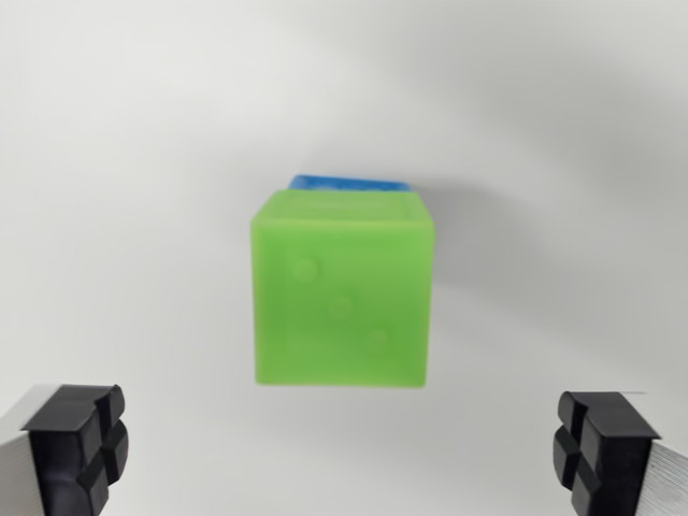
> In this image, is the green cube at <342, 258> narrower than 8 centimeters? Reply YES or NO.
YES
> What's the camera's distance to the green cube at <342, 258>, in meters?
The range from the camera to the green cube at <342, 258> is 0.163 meters.
